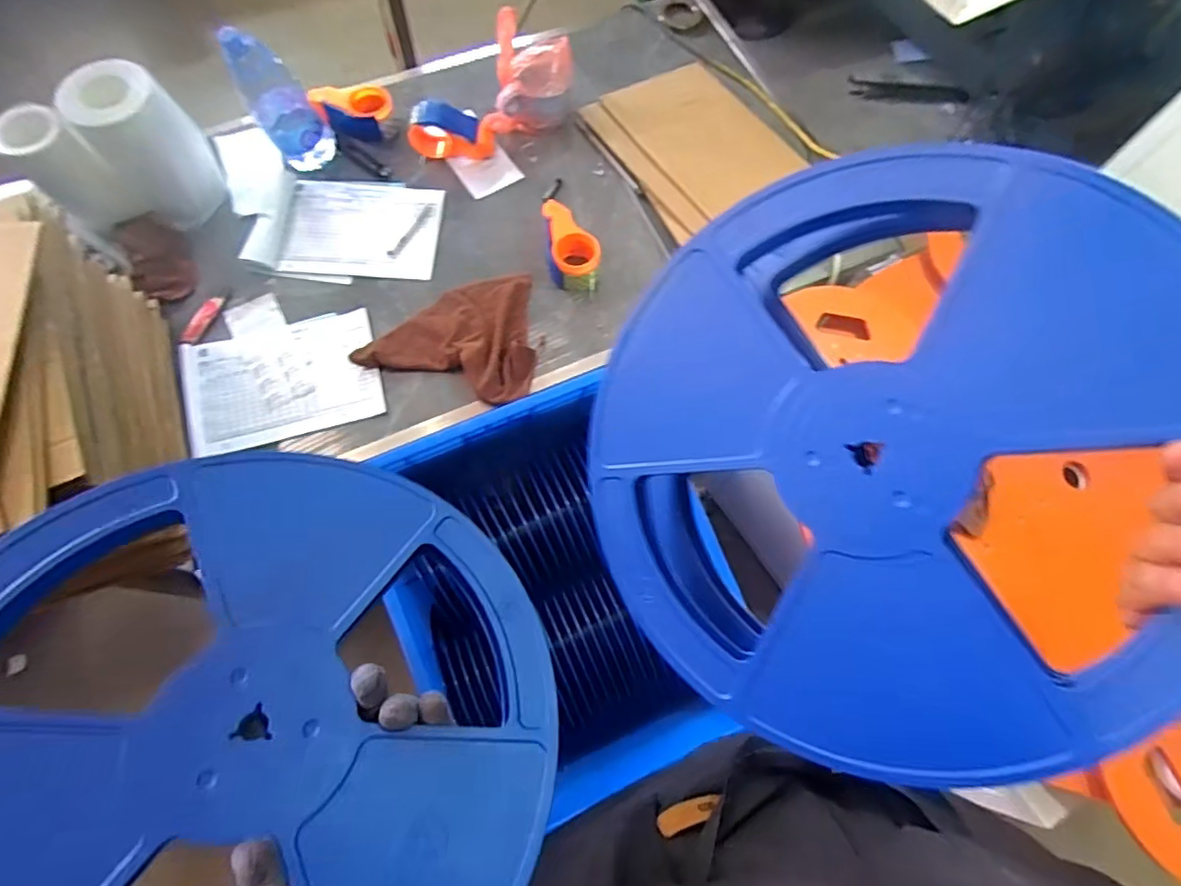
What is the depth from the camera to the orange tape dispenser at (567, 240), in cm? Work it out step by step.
Edges: (555, 199), (570, 291)
True span parallel to the image plane ≈ 16.4 cm
Span in the image = √((570 − 555)² + (291 − 199)²) = 93 px
Focal length ≈ 580 px
Distance from the camera = focal length × true span ÷ span in the image = 580 × 16.4 ÷ 93 = 102.3 cm
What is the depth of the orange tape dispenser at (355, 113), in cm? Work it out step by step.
Edges: (309, 102), (393, 102)
True span parallel to the image plane ≈ 15.9 cm
Span in the image = 393 − 309 = 84 px
Distance from the camera = focal length × true span ÷ span in the image = 580 × 15.9 ÷ 84 = 109.8 cm
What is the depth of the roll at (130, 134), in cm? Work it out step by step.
Edges: (76, 69), (215, 211)
True span parallel to the image plane ≈ 32.2 cm
Span in the image = √((215 − 76)² + (211 − 69)²) = 199 px
Distance from the camera = focal length × true span ÷ span in the image = 580 × 32.2 ÷ 199 = 93.8 cm
